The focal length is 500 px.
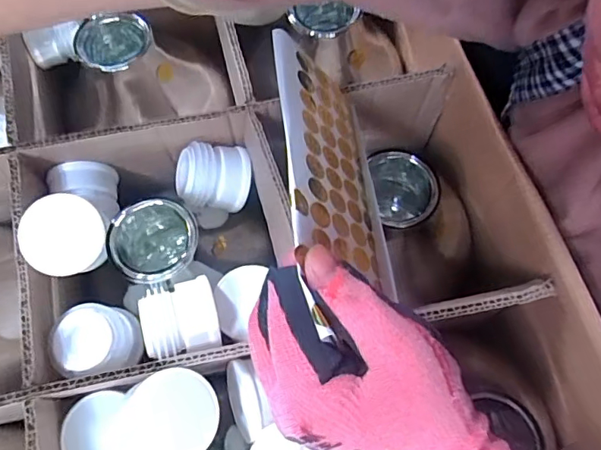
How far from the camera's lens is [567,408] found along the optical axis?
0.999 ft

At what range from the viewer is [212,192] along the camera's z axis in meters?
0.320

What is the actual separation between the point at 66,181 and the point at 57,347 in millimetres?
107

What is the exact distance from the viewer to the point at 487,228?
1.153 ft

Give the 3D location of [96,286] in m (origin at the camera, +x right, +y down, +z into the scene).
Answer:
(-0.128, 0.039, 0.315)

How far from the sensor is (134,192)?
365 mm

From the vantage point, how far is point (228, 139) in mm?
332

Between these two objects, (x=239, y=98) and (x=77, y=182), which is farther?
(x=239, y=98)

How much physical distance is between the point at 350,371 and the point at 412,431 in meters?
0.031

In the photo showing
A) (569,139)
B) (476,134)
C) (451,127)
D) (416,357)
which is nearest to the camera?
(416,357)

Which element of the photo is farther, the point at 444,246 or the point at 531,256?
the point at 444,246

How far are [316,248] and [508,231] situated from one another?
6.87 inches

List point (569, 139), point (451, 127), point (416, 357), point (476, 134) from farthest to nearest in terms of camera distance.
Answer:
point (451, 127) > point (476, 134) > point (569, 139) > point (416, 357)

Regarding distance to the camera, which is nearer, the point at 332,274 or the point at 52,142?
the point at 332,274

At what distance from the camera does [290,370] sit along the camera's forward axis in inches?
7.30

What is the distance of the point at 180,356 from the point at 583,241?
24.0 centimetres

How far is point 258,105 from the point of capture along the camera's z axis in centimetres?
31.0

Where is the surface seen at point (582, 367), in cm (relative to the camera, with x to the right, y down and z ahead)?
(15.9, 8.0, 28.1)

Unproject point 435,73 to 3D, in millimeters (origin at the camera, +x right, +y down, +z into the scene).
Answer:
(85, -97, 317)

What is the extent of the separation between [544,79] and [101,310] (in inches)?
10.65

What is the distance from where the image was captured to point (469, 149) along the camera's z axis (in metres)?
0.349

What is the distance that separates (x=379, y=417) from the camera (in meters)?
0.181

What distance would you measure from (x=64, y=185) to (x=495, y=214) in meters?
0.281
